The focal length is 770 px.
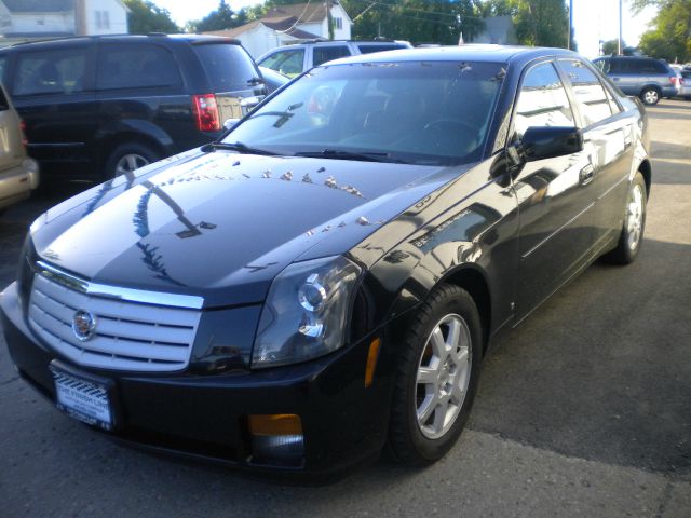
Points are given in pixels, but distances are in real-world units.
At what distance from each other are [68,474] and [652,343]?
3114mm

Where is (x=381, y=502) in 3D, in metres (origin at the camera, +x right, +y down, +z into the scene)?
(0.13, 0.90, 2.84)

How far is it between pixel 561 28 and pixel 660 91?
141 ft

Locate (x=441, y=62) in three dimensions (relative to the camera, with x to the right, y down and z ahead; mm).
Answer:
(525, -1084, 4215)

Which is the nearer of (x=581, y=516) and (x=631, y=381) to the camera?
(x=581, y=516)

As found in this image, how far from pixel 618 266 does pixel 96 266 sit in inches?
165

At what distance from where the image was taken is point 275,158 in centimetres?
388

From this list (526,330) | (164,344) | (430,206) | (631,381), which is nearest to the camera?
(164,344)

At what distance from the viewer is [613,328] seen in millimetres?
4543

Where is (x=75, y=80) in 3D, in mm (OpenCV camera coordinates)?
(-2898, -1914, 8211)

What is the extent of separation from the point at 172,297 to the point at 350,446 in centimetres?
79

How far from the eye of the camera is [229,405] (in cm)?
248

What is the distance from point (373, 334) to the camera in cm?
260

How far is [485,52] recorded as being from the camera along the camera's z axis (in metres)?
4.30

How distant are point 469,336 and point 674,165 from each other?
9.10 m

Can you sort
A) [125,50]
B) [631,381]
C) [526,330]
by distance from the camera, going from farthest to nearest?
[125,50]
[526,330]
[631,381]

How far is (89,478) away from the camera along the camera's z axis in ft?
9.91

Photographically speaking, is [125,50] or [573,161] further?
[125,50]

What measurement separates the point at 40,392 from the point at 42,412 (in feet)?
2.03

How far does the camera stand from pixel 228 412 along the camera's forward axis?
249 cm

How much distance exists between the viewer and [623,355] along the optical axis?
4.15 metres

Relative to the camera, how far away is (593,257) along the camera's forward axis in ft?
15.9

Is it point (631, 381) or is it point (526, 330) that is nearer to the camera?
point (631, 381)
